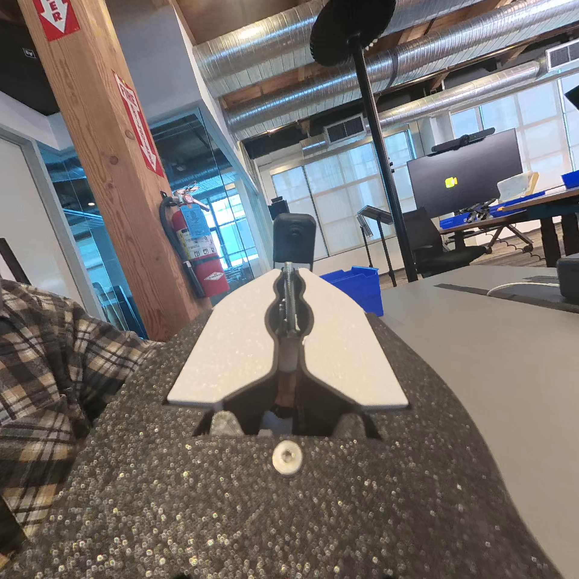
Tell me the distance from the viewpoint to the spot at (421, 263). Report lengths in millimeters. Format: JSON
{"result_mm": 2409}

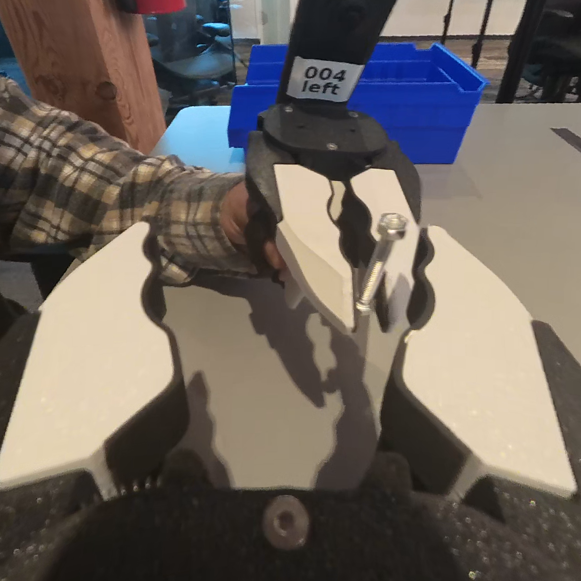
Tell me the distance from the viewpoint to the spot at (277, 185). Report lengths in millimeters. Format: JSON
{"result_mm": 186}

